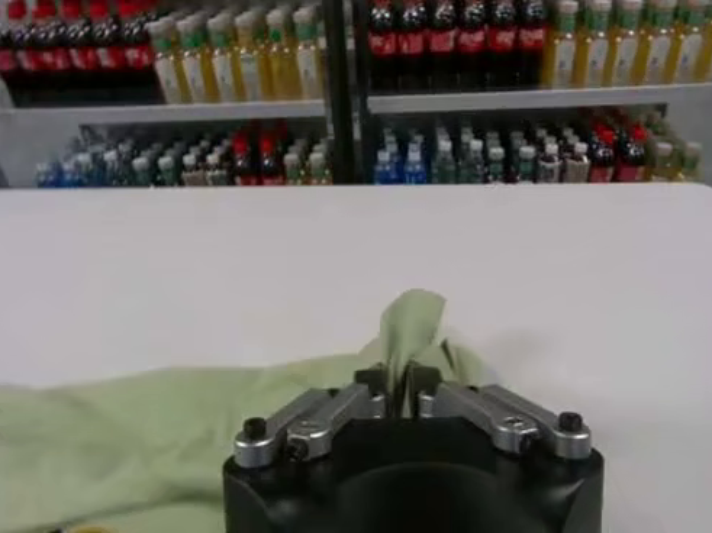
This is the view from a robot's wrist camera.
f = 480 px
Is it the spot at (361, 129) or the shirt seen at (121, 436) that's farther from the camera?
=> the spot at (361, 129)
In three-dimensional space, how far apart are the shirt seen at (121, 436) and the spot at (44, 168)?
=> about 1.42 m
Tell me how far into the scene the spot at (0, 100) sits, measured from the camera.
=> about 1.34 m
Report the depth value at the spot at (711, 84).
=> about 1.10 m
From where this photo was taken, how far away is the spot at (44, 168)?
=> about 1.43 m
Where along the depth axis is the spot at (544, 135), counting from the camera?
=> about 1.33 m
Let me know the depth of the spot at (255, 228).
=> about 0.50 m
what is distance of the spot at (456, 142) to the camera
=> about 1.36 m
